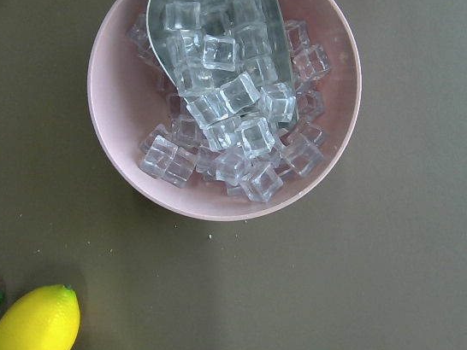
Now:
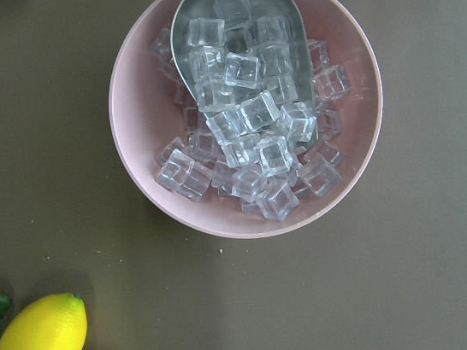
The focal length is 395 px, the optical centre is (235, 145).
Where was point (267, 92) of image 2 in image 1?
[246, 74]
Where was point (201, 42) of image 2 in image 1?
[178, 26]
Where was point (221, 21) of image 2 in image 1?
[197, 4]
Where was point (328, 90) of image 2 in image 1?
[309, 70]
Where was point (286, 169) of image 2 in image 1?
[268, 150]
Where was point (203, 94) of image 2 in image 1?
[183, 78]
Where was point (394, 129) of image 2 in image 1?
[378, 107]
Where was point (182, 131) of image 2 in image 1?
[166, 118]
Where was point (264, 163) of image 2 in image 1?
[246, 145]
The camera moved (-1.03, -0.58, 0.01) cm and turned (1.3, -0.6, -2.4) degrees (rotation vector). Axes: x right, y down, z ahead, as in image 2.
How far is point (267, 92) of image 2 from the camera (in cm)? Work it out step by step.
Same point in image 1: (246, 74)
Lens distortion: small
Without the rotation = (246, 74) rotated by (-1.3, 0.6, 2.4) degrees = (253, 84)
Shift in x = 253 − 267 = -14 px
Pixels from centre = 253 − 235 = 18 px
Depth = (focal length × move right − pixels from centre × move ahead) ÷ shift = (395 × (-1.03) − 18 × 0.01) ÷ (-14) = (-406.85 − 0.18) ÷ (-14) = -407.03 ÷ (-14) = 29.1 cm
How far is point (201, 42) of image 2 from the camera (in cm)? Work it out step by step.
Same point in image 1: (178, 26)
Lens distortion: small
Without the rotation = (178, 26) rotated by (-1.3, 0.6, 2.4) degrees = (187, 34)
Shift in x = 187 − 201 = -14 px
Pixels from centre = 187 − 235 = -48 px
Depth = (focal length × move right − pixels from centre × move ahead) ÷ shift = (395 × (-1.03) − (-48) × 0.01) ÷ (-14) = (-406.85 − (-0.48)) ÷ (-14) = -406.37 ÷ (-14) = 29.0 cm
